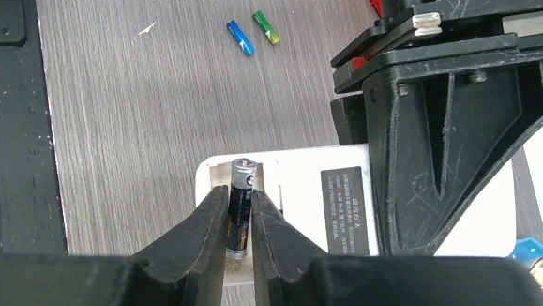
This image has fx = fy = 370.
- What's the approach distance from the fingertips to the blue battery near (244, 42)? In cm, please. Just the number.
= 27.4
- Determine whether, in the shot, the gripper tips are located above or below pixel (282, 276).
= above
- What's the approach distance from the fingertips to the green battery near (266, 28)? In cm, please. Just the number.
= 30.0
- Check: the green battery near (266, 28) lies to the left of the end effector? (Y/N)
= N
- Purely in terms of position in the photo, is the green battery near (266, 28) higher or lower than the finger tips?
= higher
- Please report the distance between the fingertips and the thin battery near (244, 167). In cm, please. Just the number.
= 2.3
